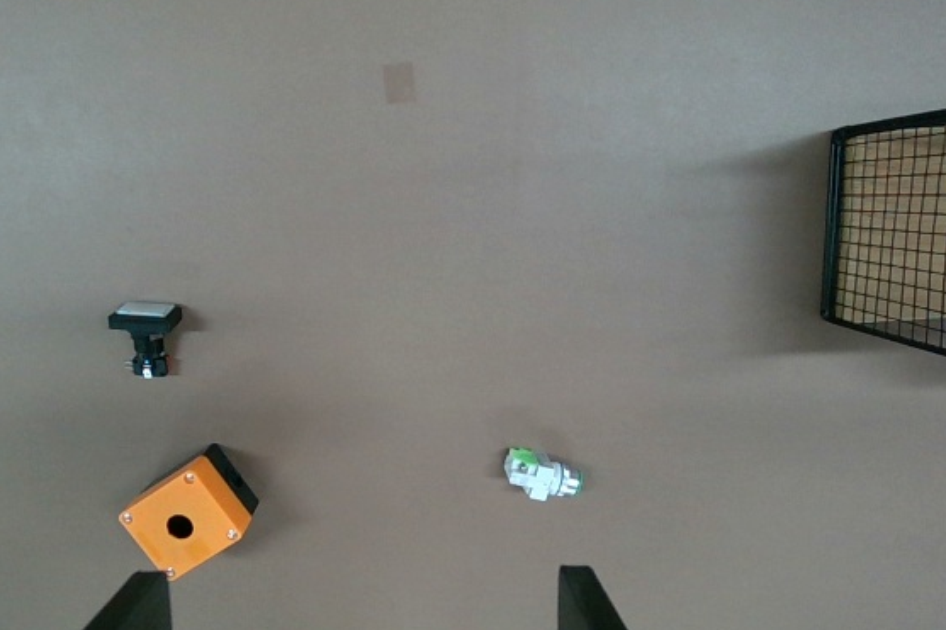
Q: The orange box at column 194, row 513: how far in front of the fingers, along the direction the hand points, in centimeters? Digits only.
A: 35.4
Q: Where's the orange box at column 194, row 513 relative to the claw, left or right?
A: left
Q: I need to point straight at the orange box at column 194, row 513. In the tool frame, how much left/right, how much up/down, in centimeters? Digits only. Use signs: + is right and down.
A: -16.3, 11.3
